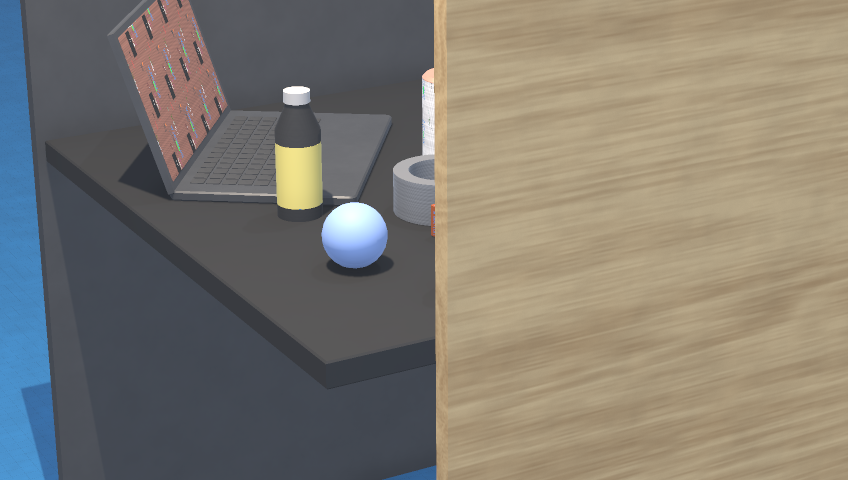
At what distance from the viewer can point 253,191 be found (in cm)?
230.2

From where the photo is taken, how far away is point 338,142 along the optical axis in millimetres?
2470

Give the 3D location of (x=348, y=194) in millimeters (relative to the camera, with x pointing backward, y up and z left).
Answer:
(-2290, 52, 86)

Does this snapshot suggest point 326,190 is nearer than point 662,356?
No

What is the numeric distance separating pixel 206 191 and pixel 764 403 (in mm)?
760

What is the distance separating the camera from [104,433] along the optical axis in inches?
106.46

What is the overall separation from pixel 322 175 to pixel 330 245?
287 mm

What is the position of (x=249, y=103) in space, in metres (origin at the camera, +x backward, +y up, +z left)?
(-2.658, 0.181, 0.232)

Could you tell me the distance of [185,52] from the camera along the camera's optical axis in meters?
2.478

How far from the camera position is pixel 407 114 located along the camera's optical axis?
2618mm

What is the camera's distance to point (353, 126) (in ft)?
8.304

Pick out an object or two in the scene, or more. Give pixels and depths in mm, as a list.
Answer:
- ball [354, 235]: 2066 mm
- bottle [298, 159]: 2214 mm

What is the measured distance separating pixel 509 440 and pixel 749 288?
0.265 metres

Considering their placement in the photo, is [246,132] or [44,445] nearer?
[246,132]

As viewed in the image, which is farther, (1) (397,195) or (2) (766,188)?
(1) (397,195)

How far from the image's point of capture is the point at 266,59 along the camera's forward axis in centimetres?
265.0

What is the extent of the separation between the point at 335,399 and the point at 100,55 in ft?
2.105

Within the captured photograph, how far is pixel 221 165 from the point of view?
238.7 centimetres
